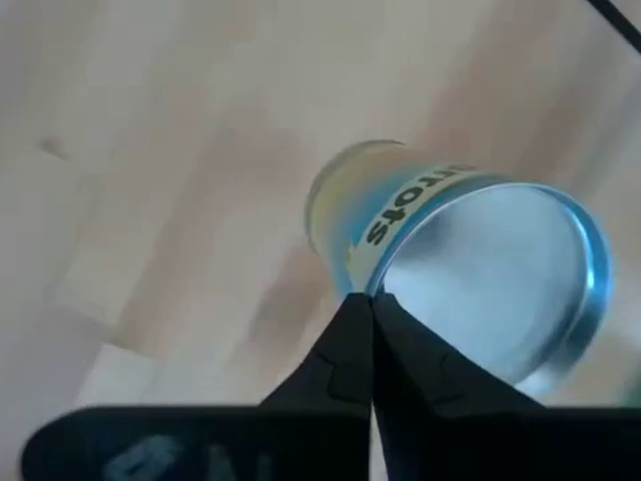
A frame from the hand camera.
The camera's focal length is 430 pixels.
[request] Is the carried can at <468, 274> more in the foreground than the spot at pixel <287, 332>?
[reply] yes
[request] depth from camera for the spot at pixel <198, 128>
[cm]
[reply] 31
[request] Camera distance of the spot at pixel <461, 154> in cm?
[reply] 37
